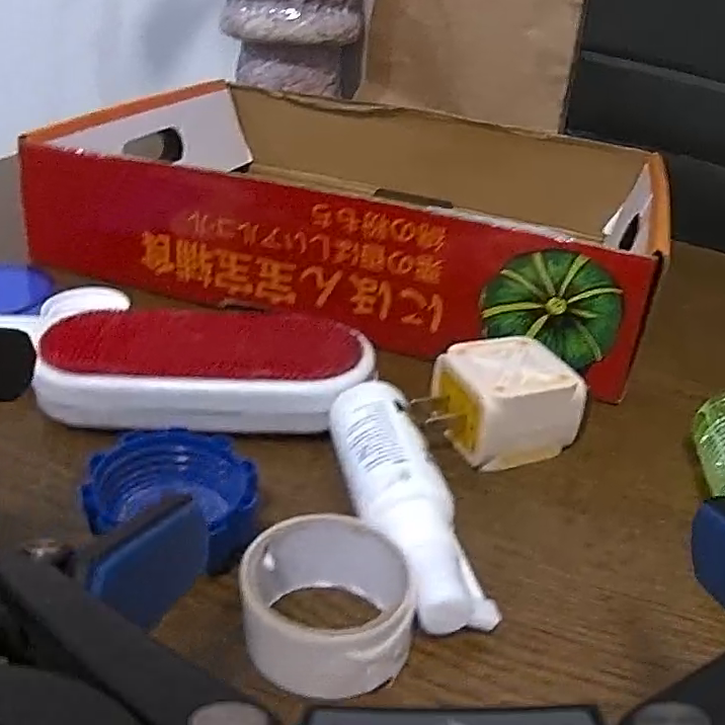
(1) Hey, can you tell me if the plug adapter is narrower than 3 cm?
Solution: No.
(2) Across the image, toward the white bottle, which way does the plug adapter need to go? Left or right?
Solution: left
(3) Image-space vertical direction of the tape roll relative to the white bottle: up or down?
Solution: down
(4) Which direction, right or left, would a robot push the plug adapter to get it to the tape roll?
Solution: left
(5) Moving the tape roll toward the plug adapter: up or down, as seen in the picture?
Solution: up
